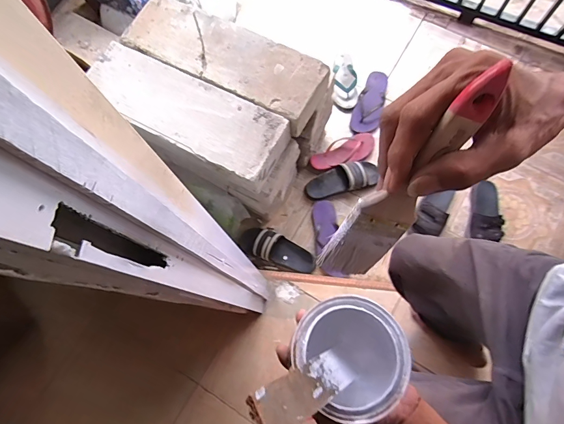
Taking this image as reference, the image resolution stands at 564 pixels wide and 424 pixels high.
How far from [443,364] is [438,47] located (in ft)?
3.87

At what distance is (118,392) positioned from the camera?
1147 mm

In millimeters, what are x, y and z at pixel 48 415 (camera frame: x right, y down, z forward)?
(-714, 622, 1140)

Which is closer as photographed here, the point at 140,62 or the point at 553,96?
the point at 553,96

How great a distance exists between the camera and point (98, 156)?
0.22 m

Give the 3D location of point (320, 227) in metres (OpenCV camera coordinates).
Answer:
(0.133, 0.056, 1.306)

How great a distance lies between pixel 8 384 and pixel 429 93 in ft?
4.70

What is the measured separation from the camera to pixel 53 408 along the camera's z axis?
114.4cm

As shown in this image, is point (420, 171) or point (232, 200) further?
point (232, 200)

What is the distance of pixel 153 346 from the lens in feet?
3.76

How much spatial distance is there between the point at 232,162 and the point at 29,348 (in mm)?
868

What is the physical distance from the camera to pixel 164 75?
1.05 metres

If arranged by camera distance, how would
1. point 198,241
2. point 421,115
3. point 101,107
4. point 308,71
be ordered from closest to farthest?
1. point 421,115
2. point 101,107
3. point 198,241
4. point 308,71

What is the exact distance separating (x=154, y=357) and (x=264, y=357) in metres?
0.34

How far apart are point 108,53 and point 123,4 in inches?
23.54

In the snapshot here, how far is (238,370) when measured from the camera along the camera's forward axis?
1.13 metres

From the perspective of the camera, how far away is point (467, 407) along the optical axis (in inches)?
21.42

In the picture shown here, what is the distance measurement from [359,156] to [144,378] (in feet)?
3.38

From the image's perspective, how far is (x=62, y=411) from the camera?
3.746 ft

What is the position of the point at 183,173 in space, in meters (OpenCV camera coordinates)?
(-0.310, -0.122, 1.172)

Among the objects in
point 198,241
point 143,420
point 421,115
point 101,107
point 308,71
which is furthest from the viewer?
point 143,420

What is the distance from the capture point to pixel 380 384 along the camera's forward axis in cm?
37.3

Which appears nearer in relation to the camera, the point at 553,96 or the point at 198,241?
the point at 553,96
